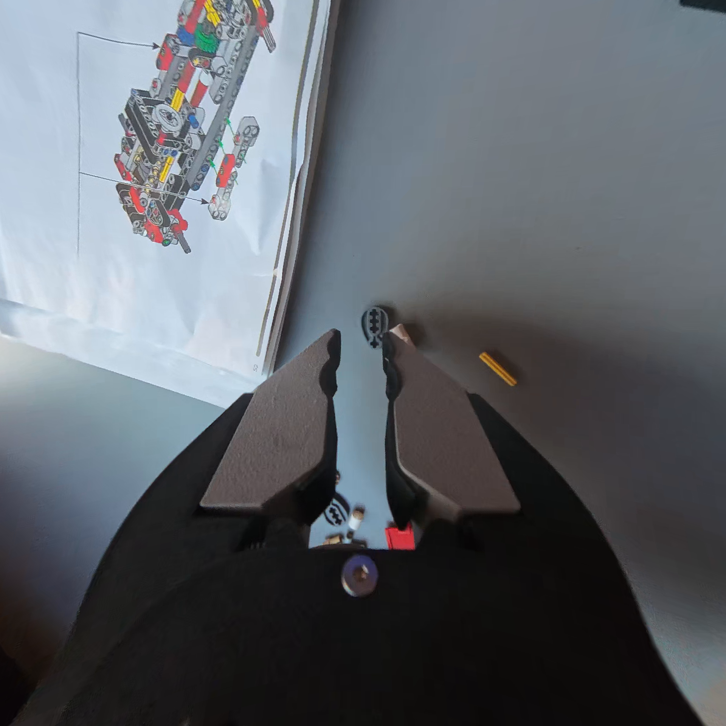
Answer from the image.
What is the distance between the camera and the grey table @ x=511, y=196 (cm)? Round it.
15
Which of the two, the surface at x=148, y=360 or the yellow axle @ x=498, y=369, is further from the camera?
surface at x=148, y=360
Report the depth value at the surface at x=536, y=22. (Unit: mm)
131
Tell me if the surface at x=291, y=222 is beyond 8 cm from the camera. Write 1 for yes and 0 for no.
1
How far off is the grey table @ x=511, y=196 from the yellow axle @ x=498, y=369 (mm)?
84
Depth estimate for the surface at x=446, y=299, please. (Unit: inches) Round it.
6
